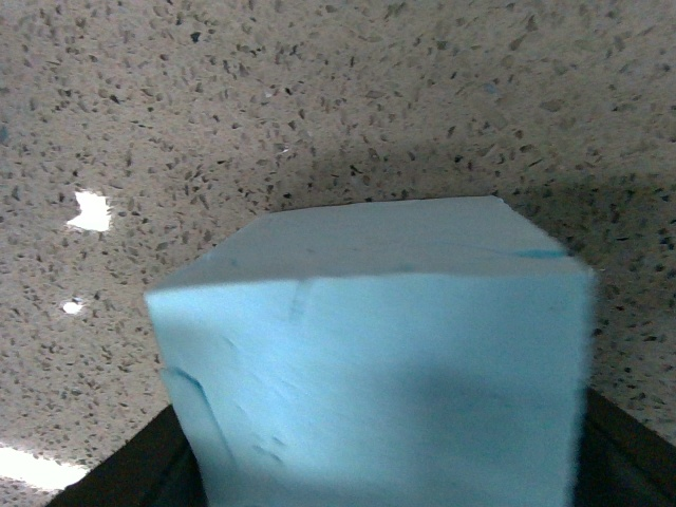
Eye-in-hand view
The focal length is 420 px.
1. What's nearer the camera in this picture, the spot at pixel column 618, row 468 or the spot at pixel column 539, row 189? Tell me briefly.
It's the spot at pixel column 618, row 468.
2. What's the depth of the spot at pixel column 281, row 132 in this frame (centimeters)? No need to be exact. Tell me briefly.
I'd say 11 cm.
3. How far is the spot at pixel column 578, row 85 from me, looking through this camera (centimeters)? No need to be exact. Tell me briefly.
Close to 9 cm.
4. What's the depth of the spot at pixel column 522, row 209 in this frame (centimeters)? No need to be exact. Tell me briefly.
I'd say 10 cm.
5. How far is the spot at pixel column 168, row 70 from me, looking through this camera (centimeters)? No need to be exact. Tell me briefly.
Estimated at 11 cm.
